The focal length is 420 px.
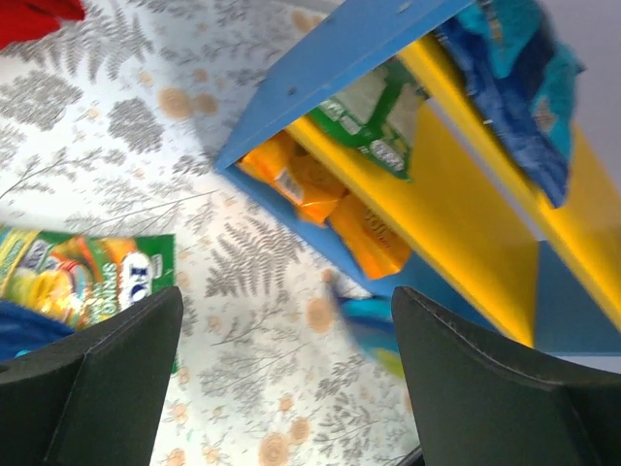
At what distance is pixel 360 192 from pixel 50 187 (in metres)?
0.297

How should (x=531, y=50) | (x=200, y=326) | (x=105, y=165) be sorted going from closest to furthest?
(x=531, y=50), (x=105, y=165), (x=200, y=326)

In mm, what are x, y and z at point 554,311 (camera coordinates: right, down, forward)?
(360, 116, 625)

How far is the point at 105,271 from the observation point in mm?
359

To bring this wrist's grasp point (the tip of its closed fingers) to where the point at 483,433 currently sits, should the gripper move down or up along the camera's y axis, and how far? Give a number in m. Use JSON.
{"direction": "down", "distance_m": 0.018}

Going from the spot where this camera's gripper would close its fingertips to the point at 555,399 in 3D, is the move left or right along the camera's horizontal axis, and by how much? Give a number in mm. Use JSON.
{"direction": "right", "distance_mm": 42}

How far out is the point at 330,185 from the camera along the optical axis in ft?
1.684

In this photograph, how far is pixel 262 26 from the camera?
598 mm

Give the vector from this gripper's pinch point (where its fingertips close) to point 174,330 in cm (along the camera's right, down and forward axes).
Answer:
(-3.7, 1.2, -1.3)

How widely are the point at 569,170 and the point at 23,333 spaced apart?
1.524 feet

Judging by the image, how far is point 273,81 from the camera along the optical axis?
515 millimetres

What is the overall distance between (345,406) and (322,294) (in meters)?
0.148

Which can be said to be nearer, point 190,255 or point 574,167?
point 190,255

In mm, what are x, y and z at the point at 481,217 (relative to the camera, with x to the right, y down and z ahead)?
(240, -21, 594)

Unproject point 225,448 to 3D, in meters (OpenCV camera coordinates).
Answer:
(-0.088, 0.223, 0.425)

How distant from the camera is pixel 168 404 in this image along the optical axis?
15.59 inches

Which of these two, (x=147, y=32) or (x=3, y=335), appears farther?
(x=147, y=32)

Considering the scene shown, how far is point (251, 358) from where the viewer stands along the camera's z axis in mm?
467

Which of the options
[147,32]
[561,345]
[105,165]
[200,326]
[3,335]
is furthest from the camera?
[561,345]

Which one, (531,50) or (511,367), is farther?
(531,50)

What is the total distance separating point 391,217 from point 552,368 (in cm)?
38.8

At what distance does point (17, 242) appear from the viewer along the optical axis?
1.058 ft

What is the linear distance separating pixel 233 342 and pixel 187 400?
0.251ft

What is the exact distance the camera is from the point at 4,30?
1.116ft

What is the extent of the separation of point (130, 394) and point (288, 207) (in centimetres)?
44.6

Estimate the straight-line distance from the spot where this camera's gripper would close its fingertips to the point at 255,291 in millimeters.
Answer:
350

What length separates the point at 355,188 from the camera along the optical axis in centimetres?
43.9
